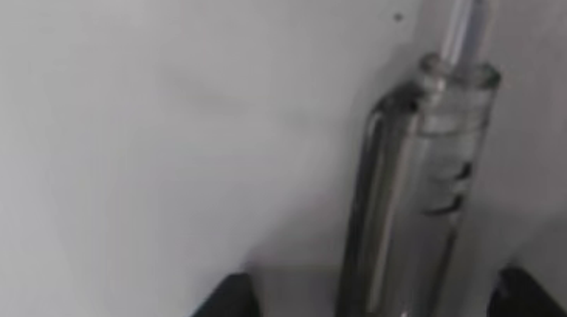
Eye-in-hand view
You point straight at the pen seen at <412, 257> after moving 0.6 centimeters right and 1.5 centimeters up.
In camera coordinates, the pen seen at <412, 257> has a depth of 10.5 centimeters.
